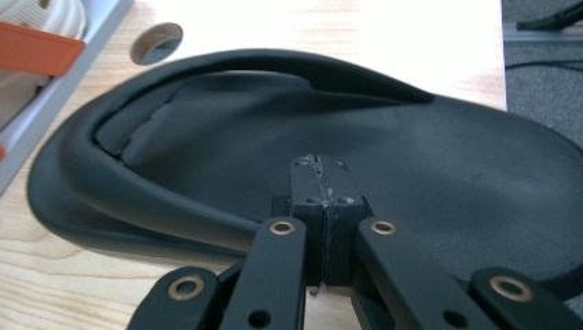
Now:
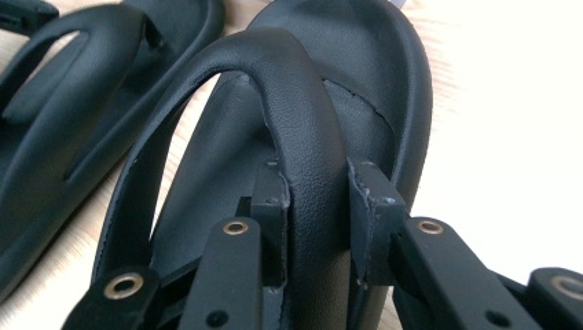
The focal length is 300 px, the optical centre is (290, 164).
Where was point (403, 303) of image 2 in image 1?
on the gripper
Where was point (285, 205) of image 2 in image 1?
moved
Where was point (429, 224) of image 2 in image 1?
on the gripper
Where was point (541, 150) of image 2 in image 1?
out of view
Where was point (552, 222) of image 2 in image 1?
out of view
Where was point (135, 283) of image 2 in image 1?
on the gripper
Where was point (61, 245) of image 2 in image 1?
out of view
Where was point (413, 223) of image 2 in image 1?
on the gripper
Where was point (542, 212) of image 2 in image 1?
out of view
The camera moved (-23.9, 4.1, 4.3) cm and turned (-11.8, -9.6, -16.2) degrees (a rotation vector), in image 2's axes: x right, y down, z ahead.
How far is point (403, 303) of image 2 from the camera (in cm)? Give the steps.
In image 1: it moves with the camera, so can't triangulate
Estimated depth ≈ 6.6 cm
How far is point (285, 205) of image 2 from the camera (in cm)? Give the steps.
In image 1: it moved, so can't triangulate
Estimated depth ≈ 7.5 cm
